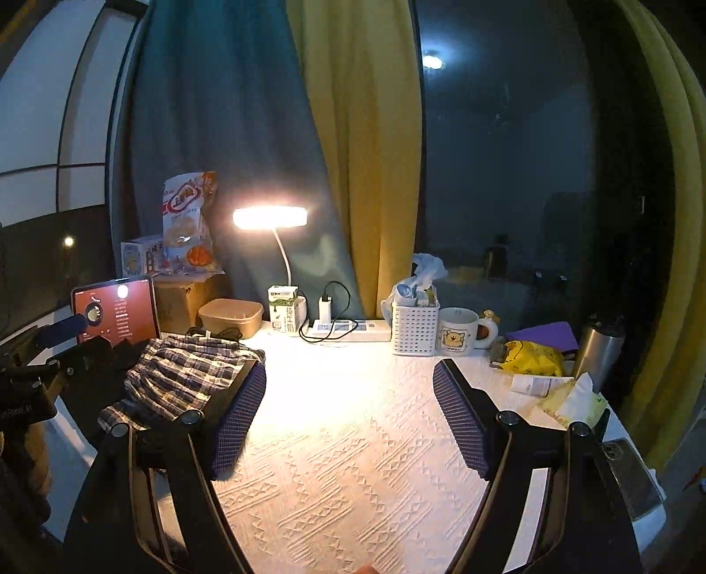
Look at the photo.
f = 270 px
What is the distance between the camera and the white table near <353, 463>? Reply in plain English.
The white table near <353, 463> sits about 298 mm away.
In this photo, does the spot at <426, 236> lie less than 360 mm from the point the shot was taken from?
No
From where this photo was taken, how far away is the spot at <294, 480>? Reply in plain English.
270 mm.
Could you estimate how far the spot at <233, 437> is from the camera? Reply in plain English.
75 mm or so.
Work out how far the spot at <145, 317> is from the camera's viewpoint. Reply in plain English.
I'd say 521 mm.
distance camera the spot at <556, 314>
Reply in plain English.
The camera is 744 mm from the spot at <556, 314>.
